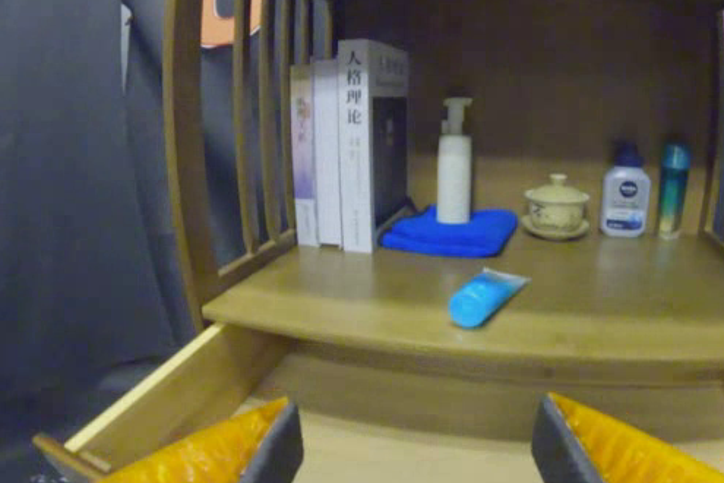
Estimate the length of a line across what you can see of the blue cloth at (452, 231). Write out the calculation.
True size ~ 14.3 cm
Opposite edges: (390, 229), (511, 234)
Size in the image = sqrt((511 - 390)**2 + (234 - 229)**2) = 121 px
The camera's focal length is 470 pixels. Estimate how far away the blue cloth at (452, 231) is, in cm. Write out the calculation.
Distance = focal length * true size / size in the image = 470 * 14.3 / 121 = 55.5 cm
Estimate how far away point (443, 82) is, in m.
0.613
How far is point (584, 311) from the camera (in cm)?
37.7
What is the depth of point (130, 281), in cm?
106.0
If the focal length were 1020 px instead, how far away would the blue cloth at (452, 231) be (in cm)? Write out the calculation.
Distance = focal length * true size / size in the image = 1020 * 14.3 / 121 = 120.5 cm
